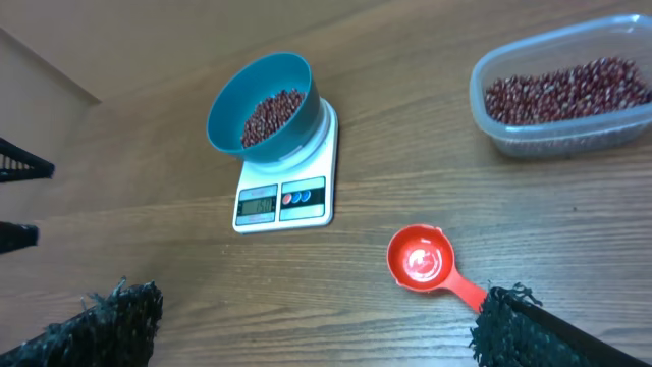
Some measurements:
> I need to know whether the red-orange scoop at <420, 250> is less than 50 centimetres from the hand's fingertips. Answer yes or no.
Yes.
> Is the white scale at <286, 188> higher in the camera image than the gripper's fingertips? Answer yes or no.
Yes.
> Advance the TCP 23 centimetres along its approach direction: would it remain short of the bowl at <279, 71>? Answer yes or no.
Yes.
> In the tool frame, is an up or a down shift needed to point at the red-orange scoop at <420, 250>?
Down.
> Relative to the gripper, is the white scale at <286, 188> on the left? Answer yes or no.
Yes.
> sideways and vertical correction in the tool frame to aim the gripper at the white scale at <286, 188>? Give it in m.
Left 0.052 metres and down 0.124 metres.
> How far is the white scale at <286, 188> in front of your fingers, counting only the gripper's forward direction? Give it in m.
Roughly 0.337 metres.
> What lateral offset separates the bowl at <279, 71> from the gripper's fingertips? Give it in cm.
Left 6.8 centimetres.
